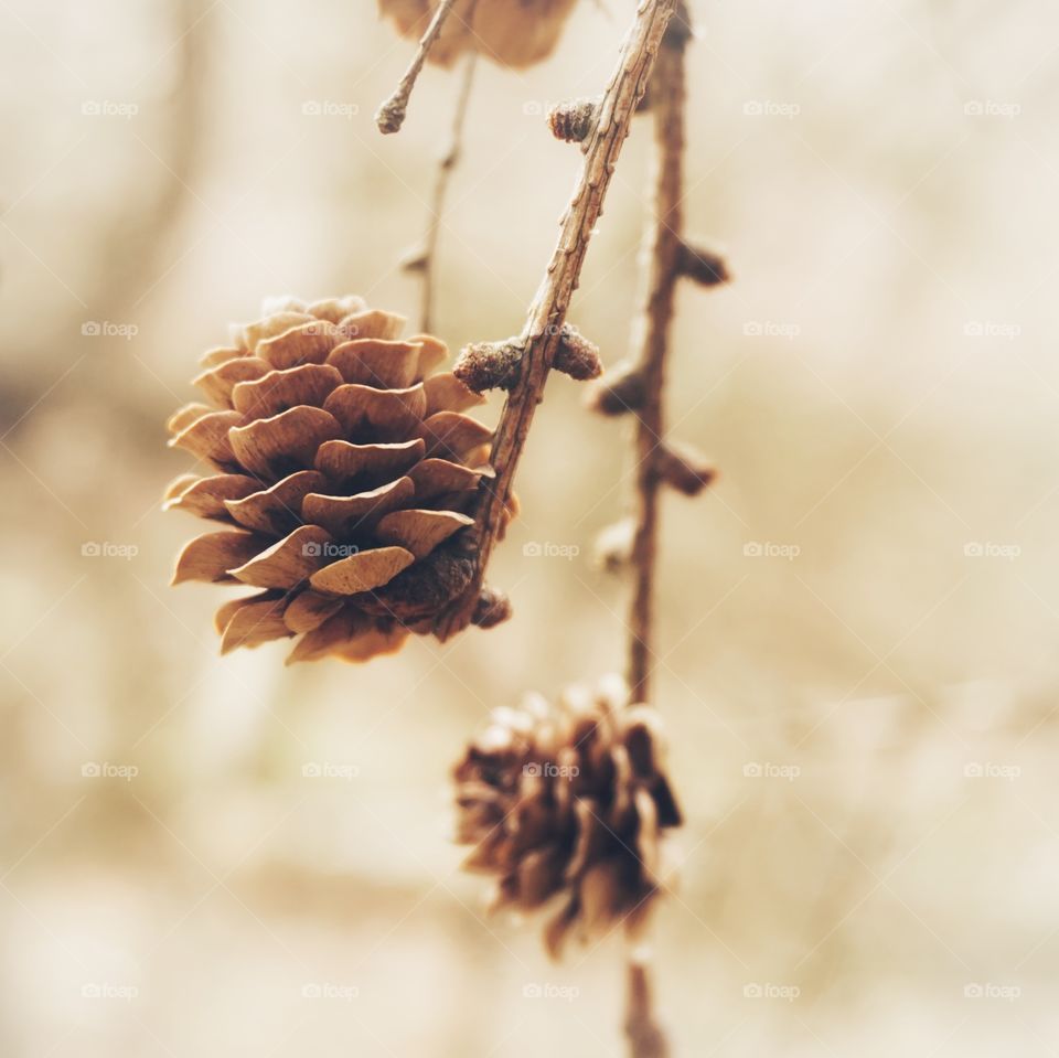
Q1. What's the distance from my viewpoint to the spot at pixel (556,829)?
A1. 12.0 centimetres

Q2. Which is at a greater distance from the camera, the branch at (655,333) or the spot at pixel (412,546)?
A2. the branch at (655,333)

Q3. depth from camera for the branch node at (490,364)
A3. 8.1 centimetres

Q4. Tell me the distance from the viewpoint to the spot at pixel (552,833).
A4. 12.0 centimetres

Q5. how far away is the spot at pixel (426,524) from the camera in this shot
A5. 8.4 centimetres

